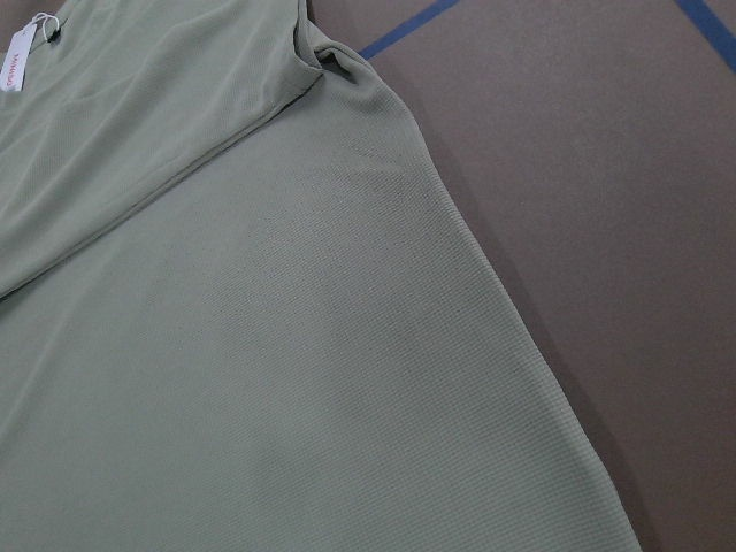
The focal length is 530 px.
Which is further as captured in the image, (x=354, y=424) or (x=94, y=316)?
(x=94, y=316)

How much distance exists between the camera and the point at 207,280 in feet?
1.13

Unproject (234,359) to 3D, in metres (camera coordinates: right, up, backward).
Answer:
(-0.081, -0.051, -0.317)

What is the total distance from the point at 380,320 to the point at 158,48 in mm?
309

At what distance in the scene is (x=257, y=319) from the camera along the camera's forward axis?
319 mm

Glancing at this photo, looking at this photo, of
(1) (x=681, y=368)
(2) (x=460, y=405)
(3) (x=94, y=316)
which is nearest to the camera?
(1) (x=681, y=368)

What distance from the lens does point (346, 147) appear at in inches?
12.94

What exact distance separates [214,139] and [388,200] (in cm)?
14.6

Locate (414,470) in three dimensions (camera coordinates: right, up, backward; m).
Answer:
(0.022, -0.094, -0.255)

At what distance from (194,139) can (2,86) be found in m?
0.30

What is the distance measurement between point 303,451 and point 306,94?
22.6 cm

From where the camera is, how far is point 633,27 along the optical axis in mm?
274

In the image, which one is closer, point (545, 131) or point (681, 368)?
point (681, 368)

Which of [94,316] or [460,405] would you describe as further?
[94,316]

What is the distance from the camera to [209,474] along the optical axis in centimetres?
30.2

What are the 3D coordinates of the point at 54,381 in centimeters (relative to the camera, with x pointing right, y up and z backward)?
(-22.4, -7.6, -37.7)

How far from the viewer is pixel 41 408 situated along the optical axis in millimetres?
375

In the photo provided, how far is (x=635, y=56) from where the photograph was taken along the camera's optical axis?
0.882 feet

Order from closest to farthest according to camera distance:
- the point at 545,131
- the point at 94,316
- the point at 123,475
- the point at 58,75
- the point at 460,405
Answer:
1. the point at 460,405
2. the point at 545,131
3. the point at 123,475
4. the point at 94,316
5. the point at 58,75

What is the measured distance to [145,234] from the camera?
0.38 m

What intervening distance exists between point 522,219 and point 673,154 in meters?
0.07

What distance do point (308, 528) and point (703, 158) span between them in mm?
259

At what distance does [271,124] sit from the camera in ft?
1.19
